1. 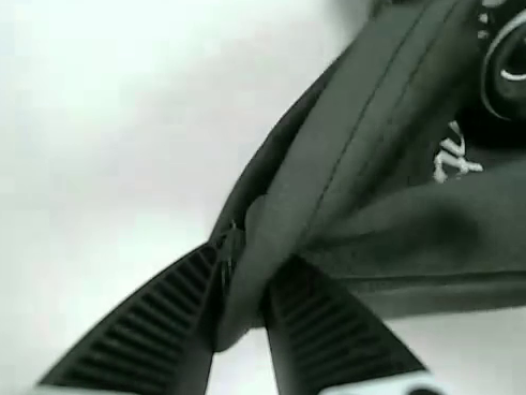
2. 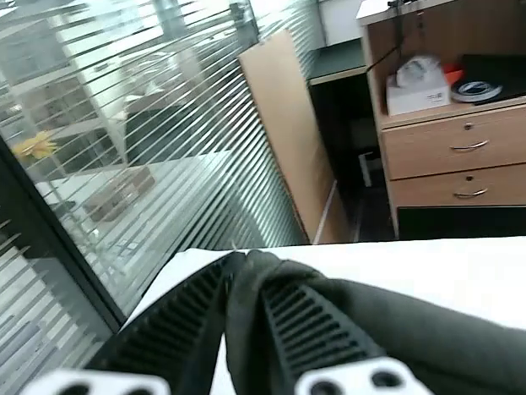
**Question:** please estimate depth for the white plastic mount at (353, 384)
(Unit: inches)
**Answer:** 3

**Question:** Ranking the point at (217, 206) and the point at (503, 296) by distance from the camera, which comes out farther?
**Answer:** point at (217, 206)

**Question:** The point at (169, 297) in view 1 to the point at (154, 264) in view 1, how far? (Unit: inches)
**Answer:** 5

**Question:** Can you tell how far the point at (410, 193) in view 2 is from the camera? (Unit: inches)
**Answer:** 57

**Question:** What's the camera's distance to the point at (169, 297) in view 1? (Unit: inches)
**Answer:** 4

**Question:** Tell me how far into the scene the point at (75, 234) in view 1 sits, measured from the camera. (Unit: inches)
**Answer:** 9

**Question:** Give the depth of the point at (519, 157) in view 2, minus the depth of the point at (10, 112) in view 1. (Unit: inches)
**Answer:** 39

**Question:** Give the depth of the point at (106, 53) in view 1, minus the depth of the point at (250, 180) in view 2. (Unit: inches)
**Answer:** -40

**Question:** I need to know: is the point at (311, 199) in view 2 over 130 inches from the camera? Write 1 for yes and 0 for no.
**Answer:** 0

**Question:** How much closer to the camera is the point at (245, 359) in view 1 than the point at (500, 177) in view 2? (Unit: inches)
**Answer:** 41

